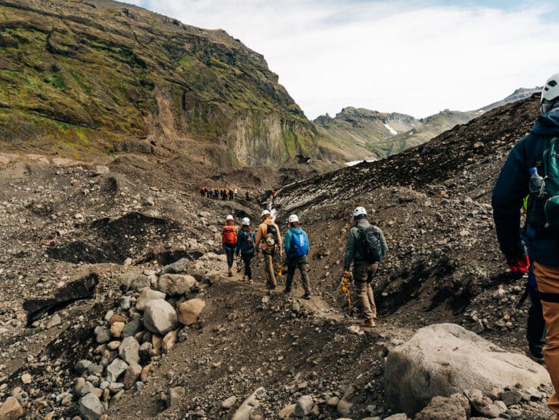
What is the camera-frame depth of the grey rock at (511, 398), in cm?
392.4
